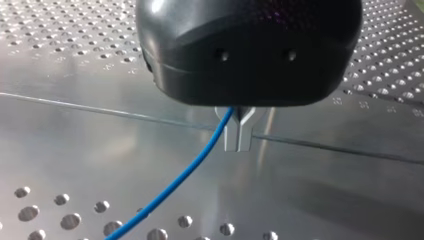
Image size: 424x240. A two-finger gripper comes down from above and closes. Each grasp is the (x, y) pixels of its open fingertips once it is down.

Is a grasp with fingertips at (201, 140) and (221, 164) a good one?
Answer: Yes

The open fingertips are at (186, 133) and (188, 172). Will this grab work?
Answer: No

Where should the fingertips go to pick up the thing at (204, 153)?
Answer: [[192, 150], [228, 159]]

